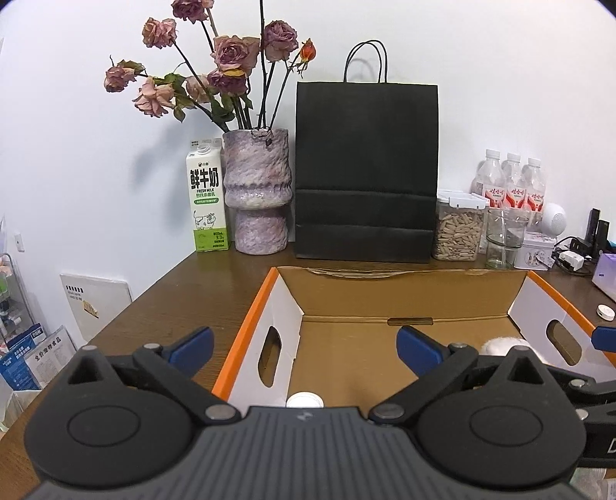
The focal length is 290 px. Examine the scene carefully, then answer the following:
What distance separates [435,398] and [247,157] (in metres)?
0.490

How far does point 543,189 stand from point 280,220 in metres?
0.614

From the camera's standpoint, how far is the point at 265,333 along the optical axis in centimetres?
23.8

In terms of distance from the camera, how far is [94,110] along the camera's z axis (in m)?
0.603

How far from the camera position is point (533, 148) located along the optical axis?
488 millimetres

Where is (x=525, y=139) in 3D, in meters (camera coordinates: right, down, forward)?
(0.515, -0.277, 0.485)

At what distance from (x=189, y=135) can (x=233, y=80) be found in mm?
287

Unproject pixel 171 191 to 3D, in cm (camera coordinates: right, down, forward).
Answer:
(-34.1, -16.7, 66.4)

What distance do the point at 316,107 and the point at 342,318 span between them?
35.8cm

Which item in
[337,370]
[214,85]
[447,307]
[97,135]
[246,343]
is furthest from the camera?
[97,135]

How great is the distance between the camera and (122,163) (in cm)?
65.5

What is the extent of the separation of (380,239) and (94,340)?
19.31 inches

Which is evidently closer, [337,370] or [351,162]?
[337,370]

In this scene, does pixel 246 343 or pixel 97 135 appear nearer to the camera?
pixel 246 343

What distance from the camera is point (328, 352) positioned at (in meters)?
0.292

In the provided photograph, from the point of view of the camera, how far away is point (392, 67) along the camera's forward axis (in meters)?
0.489

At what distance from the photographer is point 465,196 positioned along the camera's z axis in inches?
19.46

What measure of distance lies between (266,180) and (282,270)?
0.235 m

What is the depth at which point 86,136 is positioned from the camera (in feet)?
2.084

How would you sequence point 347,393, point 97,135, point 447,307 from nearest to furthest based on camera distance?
point 347,393 < point 447,307 < point 97,135

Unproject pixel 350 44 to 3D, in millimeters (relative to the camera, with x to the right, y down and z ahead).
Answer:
(95, -452, 481)

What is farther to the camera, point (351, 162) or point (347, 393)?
point (351, 162)

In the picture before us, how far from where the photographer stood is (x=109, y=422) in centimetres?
4.5
